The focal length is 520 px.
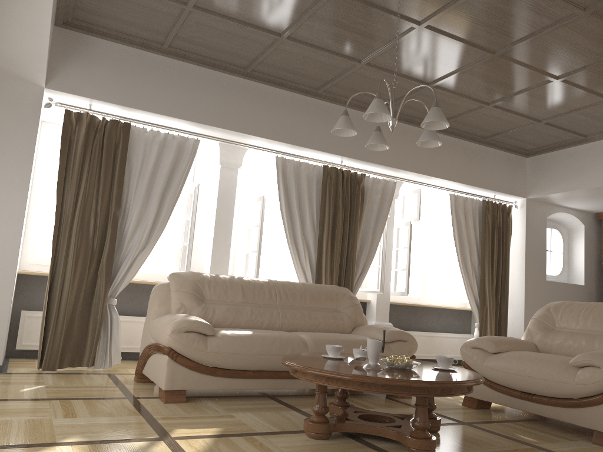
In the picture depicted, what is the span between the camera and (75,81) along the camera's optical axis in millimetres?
4432

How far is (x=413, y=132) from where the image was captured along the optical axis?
613cm

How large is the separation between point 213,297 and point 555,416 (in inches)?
103

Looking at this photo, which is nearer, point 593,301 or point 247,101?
point 247,101

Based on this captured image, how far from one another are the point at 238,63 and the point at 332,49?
959mm

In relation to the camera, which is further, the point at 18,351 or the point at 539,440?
the point at 18,351

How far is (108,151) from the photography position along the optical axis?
4.61m

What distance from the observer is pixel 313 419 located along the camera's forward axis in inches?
112

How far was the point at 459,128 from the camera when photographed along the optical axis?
245 inches

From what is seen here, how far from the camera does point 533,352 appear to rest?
3.86 m

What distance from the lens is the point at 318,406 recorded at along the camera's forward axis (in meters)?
2.85

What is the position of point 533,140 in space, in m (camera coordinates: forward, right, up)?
(6.44, 2.86, 1.06)

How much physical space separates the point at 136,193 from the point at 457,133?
383cm

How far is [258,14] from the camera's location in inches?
160

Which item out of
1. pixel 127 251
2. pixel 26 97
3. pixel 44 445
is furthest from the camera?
pixel 127 251

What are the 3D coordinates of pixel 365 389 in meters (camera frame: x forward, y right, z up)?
(2.58, 0.32, -0.81)

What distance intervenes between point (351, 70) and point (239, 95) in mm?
1120

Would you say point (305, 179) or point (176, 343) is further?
point (305, 179)

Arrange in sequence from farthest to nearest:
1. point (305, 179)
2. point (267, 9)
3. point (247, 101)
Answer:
1. point (305, 179)
2. point (247, 101)
3. point (267, 9)

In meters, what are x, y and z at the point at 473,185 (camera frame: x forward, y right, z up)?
(6.51, 2.15, 0.51)

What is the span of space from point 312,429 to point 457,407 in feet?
5.76

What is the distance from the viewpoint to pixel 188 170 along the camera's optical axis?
198 inches

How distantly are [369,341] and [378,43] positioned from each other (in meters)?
2.64
